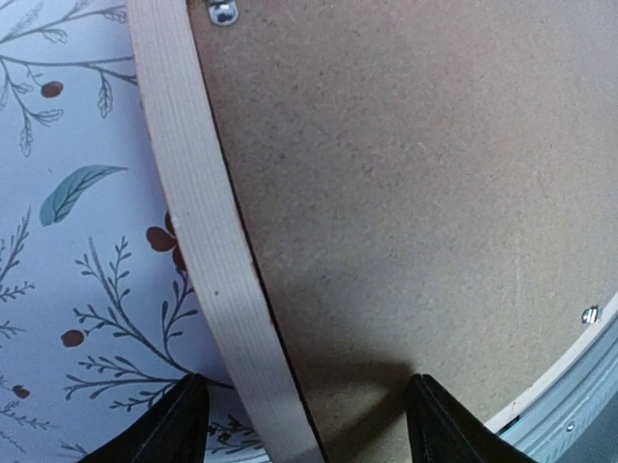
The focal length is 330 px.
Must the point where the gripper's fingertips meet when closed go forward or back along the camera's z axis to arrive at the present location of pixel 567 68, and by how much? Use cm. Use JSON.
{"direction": "forward", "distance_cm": 2.0}

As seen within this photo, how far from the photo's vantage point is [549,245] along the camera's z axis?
0.111 meters

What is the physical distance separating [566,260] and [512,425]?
0.112 m

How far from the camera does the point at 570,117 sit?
0.114m

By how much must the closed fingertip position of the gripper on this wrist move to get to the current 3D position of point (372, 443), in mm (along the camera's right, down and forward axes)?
(22, 22, 1)

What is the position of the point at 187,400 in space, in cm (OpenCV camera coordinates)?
(-3.2, 4.8, 7.8)

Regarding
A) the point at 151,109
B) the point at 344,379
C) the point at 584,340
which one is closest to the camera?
the point at 151,109

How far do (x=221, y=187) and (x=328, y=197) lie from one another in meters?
0.028

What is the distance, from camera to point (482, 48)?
97 millimetres

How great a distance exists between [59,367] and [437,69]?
0.158m

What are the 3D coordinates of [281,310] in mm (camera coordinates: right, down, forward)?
(-6, 22, 84)

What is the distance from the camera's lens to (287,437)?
0.084 metres

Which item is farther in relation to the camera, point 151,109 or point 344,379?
point 344,379

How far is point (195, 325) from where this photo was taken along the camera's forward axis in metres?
0.093

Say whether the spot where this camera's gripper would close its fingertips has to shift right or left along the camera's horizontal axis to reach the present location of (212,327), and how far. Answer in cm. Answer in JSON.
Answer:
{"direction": "left", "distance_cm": 2.3}

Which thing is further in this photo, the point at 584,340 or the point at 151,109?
the point at 584,340

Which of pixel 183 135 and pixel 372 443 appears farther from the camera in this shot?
pixel 372 443

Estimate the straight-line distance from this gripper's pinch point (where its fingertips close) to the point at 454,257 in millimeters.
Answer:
63

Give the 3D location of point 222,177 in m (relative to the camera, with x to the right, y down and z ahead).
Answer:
(-0.019, -0.011, 0.074)

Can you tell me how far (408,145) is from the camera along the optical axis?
90mm

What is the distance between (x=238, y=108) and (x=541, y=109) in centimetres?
12.0

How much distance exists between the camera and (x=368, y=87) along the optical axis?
0.283 ft

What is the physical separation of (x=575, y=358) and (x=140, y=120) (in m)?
0.224

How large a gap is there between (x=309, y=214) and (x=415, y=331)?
0.162 ft

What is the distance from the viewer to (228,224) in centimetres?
7.5

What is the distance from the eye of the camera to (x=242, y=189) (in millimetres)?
79

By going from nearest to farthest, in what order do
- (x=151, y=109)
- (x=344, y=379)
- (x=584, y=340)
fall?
(x=151, y=109) → (x=344, y=379) → (x=584, y=340)
